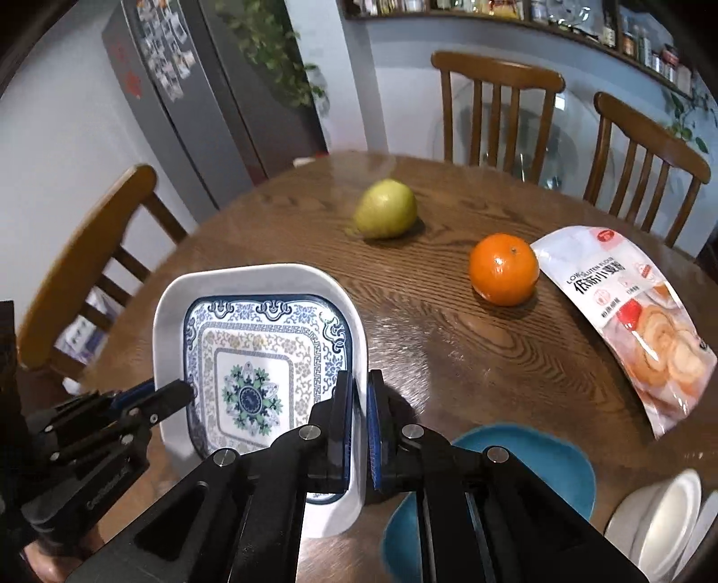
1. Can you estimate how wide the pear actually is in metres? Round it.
roughly 0.06 meters
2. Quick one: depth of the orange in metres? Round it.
roughly 0.19 meters
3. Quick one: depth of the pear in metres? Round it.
roughly 0.25 meters
